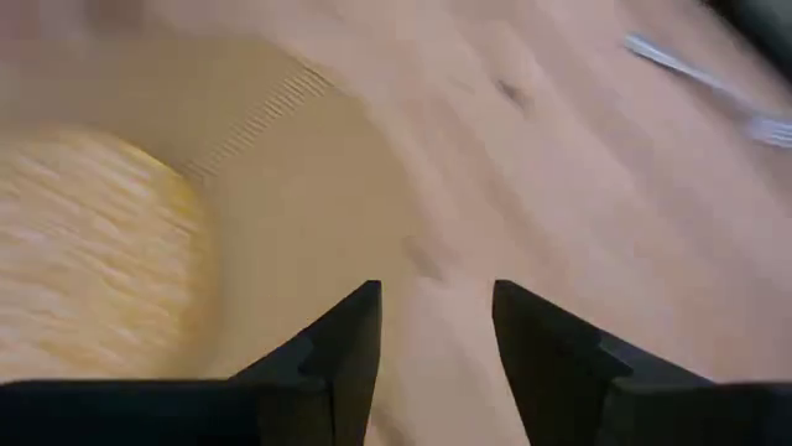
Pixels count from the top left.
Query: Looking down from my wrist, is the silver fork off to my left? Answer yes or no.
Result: no
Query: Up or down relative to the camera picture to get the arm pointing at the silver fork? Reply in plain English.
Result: Needs to go up.
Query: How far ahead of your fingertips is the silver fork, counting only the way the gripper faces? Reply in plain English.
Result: The silver fork: 238mm.
